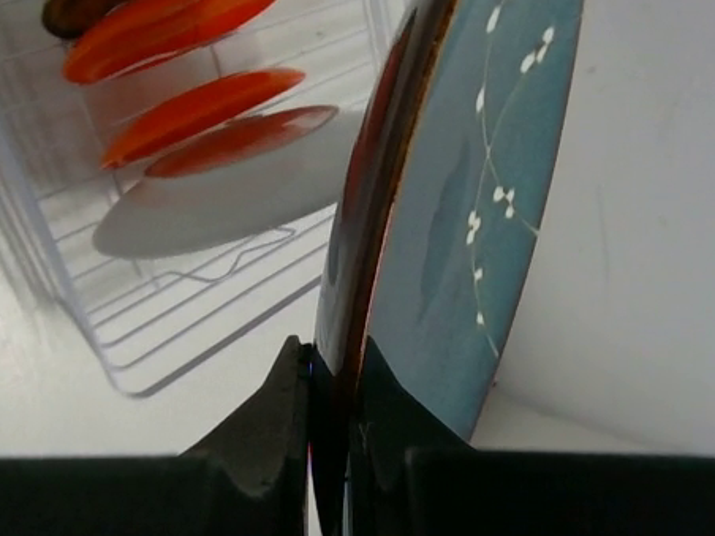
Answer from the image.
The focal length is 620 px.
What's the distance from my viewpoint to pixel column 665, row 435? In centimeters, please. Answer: 82.2 cm.
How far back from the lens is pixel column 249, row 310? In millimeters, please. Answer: 585 mm.
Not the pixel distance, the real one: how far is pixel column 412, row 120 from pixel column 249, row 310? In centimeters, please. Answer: 50.1 cm.
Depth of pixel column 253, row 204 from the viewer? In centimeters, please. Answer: 31.9 cm.
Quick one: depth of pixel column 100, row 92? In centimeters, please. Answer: 43.9 cm.
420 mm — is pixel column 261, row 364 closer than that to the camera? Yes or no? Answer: No.
